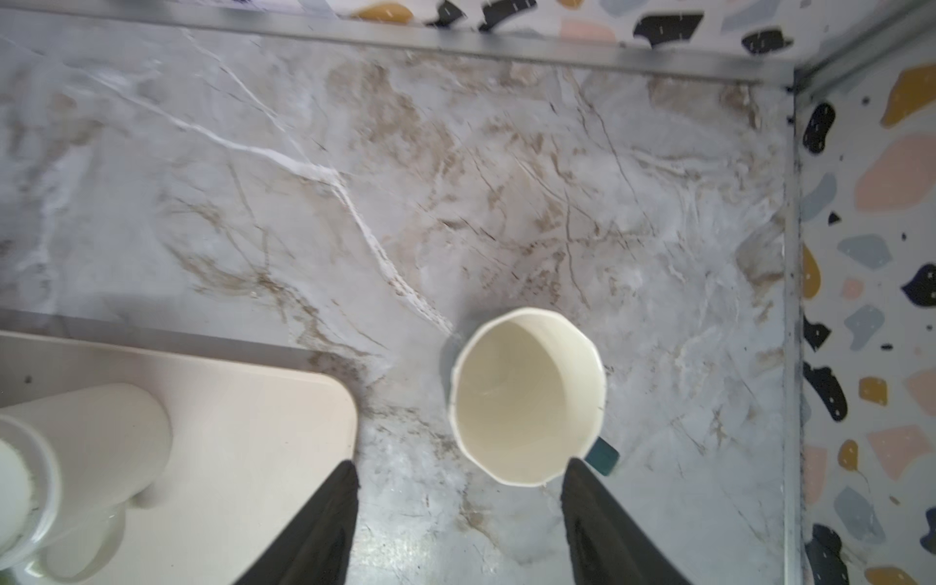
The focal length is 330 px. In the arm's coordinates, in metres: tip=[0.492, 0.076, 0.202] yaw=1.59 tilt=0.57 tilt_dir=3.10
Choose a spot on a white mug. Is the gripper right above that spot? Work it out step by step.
White mug: pixel (86, 441)
Going straight down, the gripper lands at: (454, 379)
Error right in the image ≈ -0.227 m
Error up in the image ≈ -0.027 m
Image right, in the arm's axes = (cos(yaw), sin(yaw)) = (cos(1.59), sin(1.59)) = (-0.019, 1.000)
Image up, in the arm's axes = (-sin(yaw), cos(yaw)) = (-1.000, -0.019)
Move = error right × image right + error up × image up = -0.227 × (-0.019, 1.000) + (-0.027) × (-1.000, -0.019) = (0.031, -0.226) m
New position = tip + move = (0.492, 0.076) + (0.031, -0.226) = (0.523, -0.150) m
Distance to move = √(0.031² + (-0.226)²) = 0.228 m
Lined up (within 0.02 m)? 0.228 ≥ 0.02, so no
